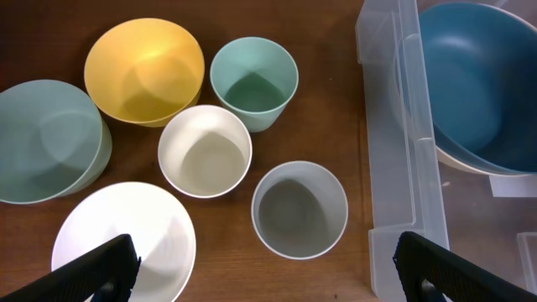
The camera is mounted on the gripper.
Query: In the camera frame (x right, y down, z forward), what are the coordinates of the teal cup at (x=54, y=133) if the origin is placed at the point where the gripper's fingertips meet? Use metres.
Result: (-0.235, -0.054, 0.201)
